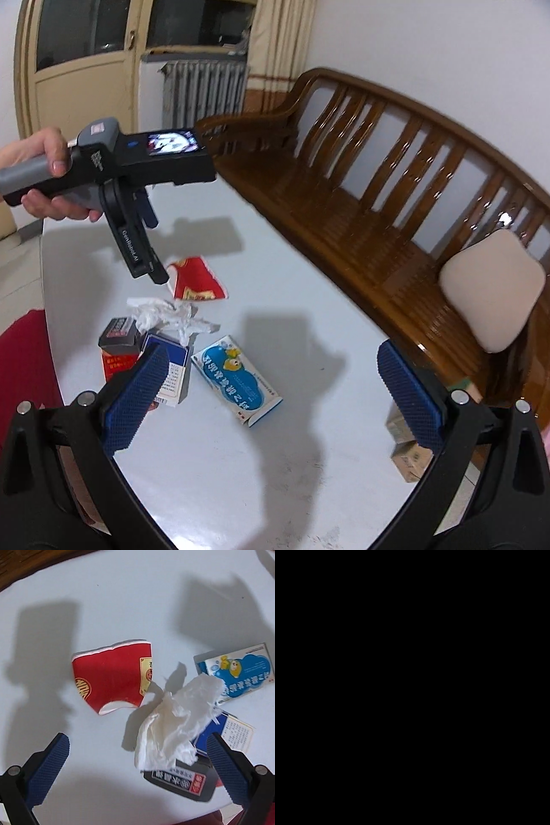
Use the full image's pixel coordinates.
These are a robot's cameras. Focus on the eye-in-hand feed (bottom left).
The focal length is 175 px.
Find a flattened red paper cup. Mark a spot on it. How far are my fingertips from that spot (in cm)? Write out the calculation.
Where the fingertips would meet: at (136, 730), depth ≈ 13.1 cm
Flattened red paper cup: at (113, 678), depth ≈ 19.9 cm
Forward = object depth - fingertip depth = 19.9 - 13.1 = 6.8 cm
Right of the fingertips ≈ -2.8 cm
Down from the fingertips ≈ -4.2 cm
Total distance = √(forward² + right² + down²) = √(6.8² + (-2.8)² + (-4.2)²) = 8.5 cm
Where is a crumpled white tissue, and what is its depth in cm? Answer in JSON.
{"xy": [175, 721], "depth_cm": 17.1}
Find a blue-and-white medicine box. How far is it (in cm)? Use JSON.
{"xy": [238, 672], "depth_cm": 20.0}
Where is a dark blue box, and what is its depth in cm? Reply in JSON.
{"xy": [227, 732], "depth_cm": 18.9}
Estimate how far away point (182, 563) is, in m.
0.22
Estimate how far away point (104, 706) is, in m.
0.18
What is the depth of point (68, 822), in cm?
22.4
